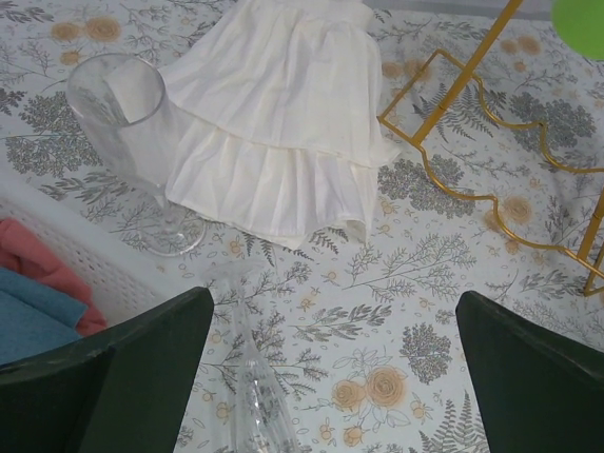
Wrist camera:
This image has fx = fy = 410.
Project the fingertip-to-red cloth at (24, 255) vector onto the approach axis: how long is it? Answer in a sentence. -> Depth-wise, along the approach, the red cloth at (24, 255) lies in front of the fingers by 119 millimeters.
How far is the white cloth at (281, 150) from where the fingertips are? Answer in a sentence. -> Measured at the fingertips, my distance to the white cloth at (281, 150) is 322 millimeters.
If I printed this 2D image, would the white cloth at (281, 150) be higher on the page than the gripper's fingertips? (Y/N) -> Y.
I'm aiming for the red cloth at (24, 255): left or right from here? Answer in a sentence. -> Relative to the gripper, the red cloth at (24, 255) is on the left.
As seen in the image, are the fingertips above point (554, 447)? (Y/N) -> Y.
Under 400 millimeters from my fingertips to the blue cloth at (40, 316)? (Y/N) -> Y
